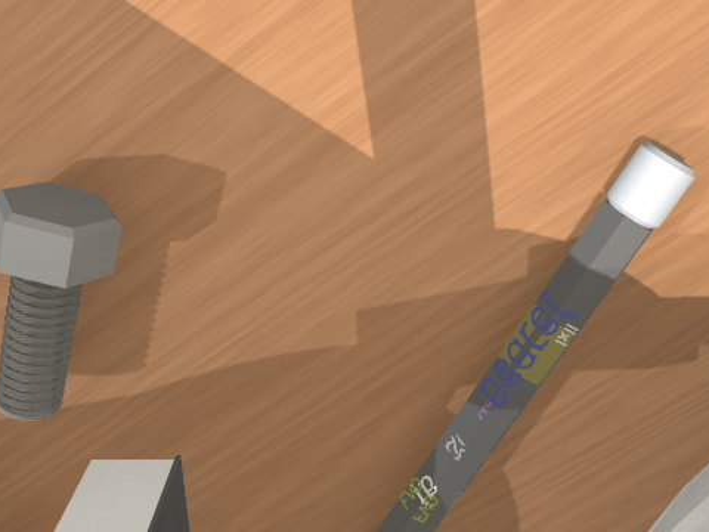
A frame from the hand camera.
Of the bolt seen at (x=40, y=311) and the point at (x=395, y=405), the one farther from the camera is the point at (x=395, y=405).
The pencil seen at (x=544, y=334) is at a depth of 15.6 cm.
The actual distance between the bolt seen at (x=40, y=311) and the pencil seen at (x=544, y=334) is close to 8.8 cm.
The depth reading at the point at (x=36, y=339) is 15.2 cm.
